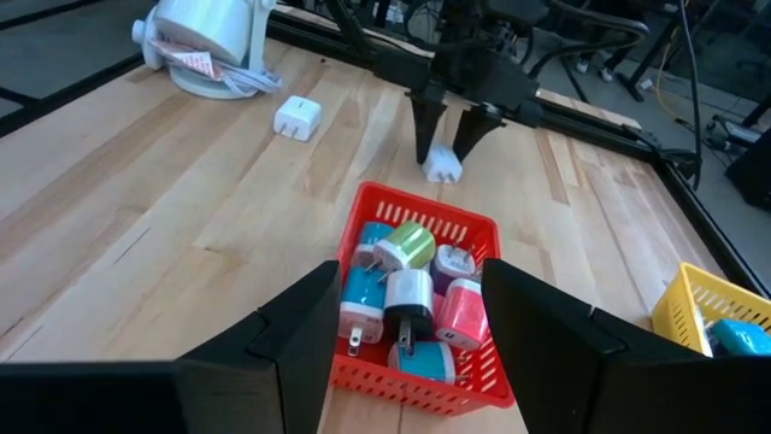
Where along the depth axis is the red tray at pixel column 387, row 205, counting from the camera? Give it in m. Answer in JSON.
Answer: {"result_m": 0.313}
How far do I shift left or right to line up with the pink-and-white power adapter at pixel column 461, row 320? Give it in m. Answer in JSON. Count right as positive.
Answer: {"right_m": 0.036}
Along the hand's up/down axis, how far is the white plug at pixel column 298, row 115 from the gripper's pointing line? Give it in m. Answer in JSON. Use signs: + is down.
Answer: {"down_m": -0.006}
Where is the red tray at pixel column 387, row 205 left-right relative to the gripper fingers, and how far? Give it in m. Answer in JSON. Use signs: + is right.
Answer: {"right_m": -0.008}
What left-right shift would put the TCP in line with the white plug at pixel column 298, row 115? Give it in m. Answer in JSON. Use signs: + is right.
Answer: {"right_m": -0.103}
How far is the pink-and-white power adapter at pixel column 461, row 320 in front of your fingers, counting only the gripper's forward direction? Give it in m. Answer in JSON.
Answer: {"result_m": 0.105}
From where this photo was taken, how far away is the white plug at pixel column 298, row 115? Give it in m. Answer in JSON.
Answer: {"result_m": 0.419}
